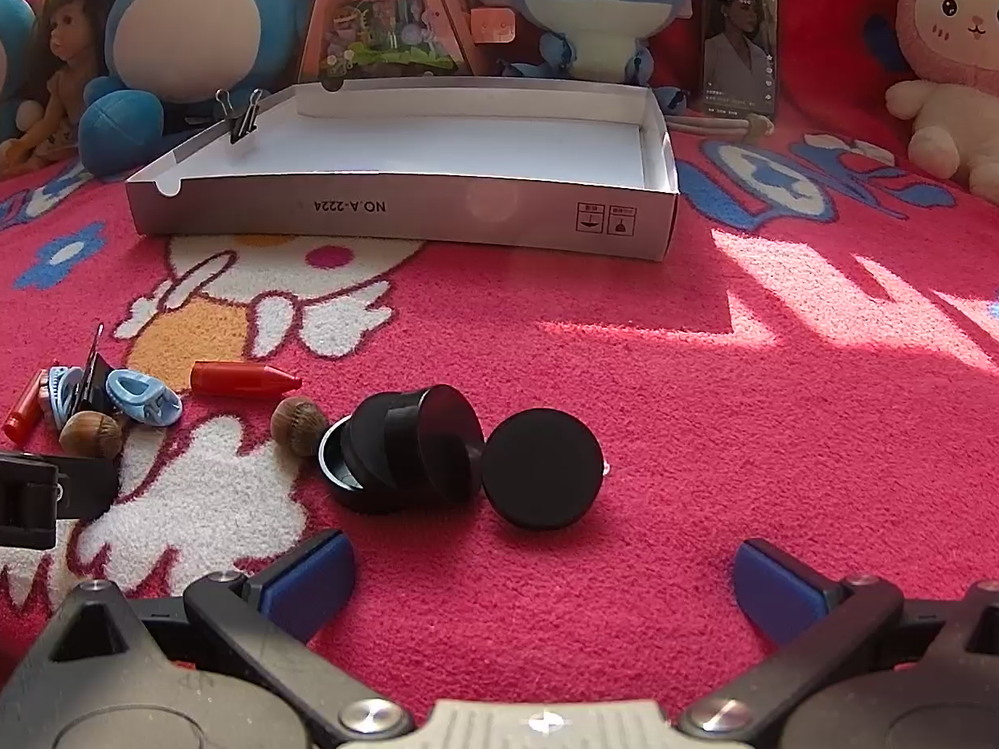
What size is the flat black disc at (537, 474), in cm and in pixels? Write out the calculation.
Physical size ≈ 3.3 cm
Opposite edges: (513, 524), (568, 414)
Apparent size = √((568 - 513)² + (524 - 414)²) = 123 px
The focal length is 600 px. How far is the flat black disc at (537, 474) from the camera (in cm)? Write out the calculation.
Distance = focal length · physical size / apparent size = 600 · 3.3 / 123 = 16.1 cm
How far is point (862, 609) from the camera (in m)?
0.078
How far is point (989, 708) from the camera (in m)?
0.047
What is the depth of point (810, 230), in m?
0.309
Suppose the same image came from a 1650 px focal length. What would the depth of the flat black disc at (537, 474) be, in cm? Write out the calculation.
Distance = focal length · physical size / apparent size = 1650 · 3.3 / 123 = 44.3 cm
